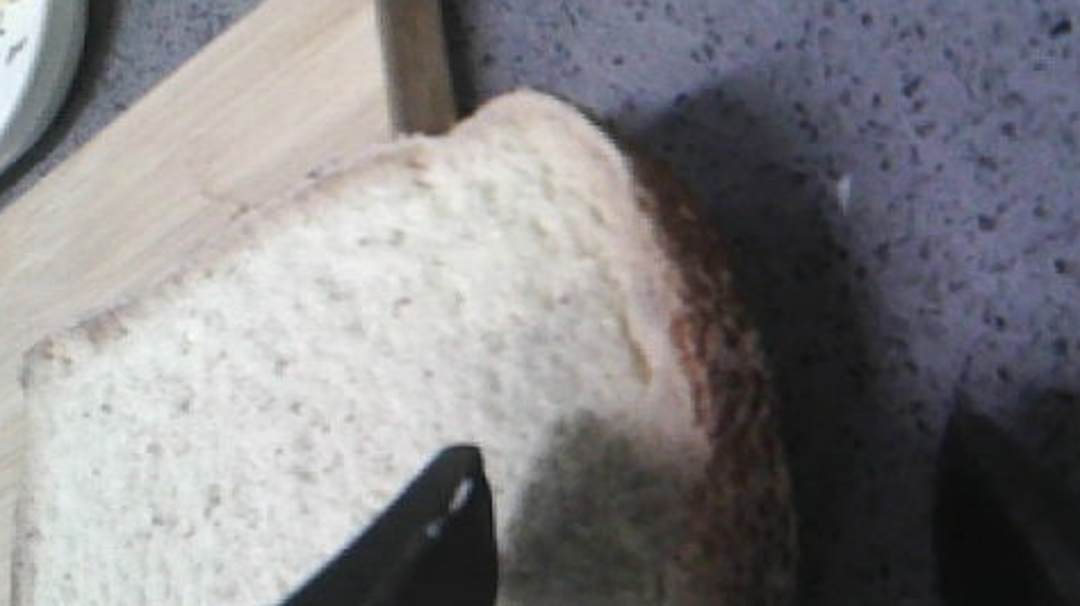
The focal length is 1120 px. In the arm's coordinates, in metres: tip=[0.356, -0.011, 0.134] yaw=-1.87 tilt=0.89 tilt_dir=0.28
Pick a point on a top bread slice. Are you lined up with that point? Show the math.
Top bread slice: pixel (504, 285)
Going straight down, the gripper lands at: (737, 517)
Gap right in the image ~ -0.031 m
Gap up in the image ~ 0.029 m
Image right, in the arm's axes = (cos(yaw), sin(yaw)) = (cos(-1.87), sin(-1.87)) = (-0.295, -0.956)
Image up, in the arm's axes = (-sin(yaw), cos(yaw)) = (0.956, -0.295)
Move = gap right * image right + gap up * image up = -0.031 * (-0.295, -0.956) + 0.029 * (0.956, -0.295) = (0.037, 0.021) m
Target = tip + move = (0.356, -0.011) + (0.037, 0.021) = (0.393, 0.010) m
Length of the move = sqrt(0.037**2 + 0.021**2) = 0.043 m
Lined up (within 0.02 m)? 0.043 >= 0.02, so no
